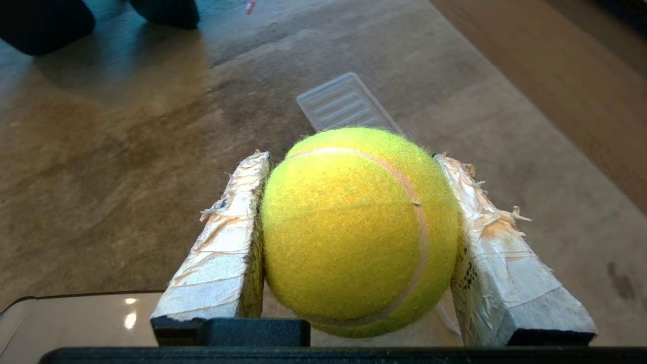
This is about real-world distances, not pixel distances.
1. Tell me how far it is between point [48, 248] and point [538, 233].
Roughly 110.6 cm
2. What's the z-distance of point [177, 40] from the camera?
Roughly 103.1 cm
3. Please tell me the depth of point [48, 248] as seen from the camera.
Roughly 75.1 cm
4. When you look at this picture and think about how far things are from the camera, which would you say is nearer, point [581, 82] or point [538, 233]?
Point [538, 233]
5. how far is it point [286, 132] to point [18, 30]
Roughly 85.8 cm
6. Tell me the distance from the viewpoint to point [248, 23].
Roughly 104.5 cm
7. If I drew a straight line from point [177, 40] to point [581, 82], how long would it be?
Roughly 119.0 cm
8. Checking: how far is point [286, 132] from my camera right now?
Roughly 84.7 cm
